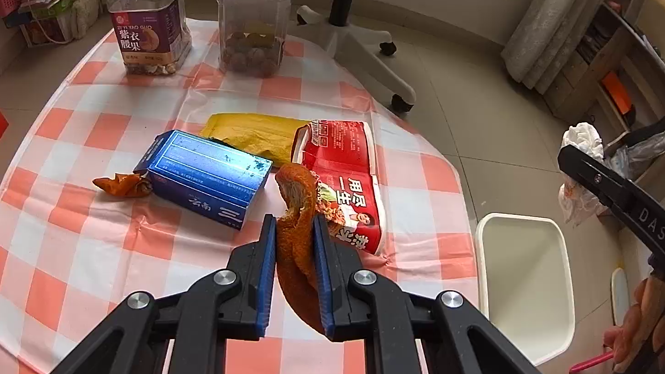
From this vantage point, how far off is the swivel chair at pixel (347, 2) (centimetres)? 67.0 cm
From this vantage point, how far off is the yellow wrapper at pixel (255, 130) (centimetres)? 31.2 cm
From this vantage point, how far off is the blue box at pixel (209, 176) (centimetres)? 25.1 cm
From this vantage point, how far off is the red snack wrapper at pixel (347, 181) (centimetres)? 27.1 cm
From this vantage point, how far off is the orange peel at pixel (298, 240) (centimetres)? 10.6 cm
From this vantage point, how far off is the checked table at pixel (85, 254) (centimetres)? 21.7 cm
